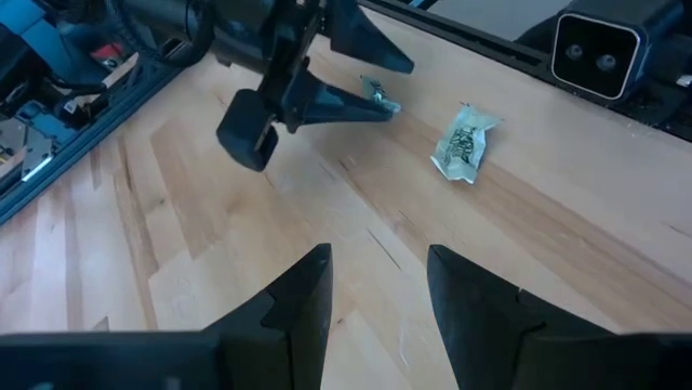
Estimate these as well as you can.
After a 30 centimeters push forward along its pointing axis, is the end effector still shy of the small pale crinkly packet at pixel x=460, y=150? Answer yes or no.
no

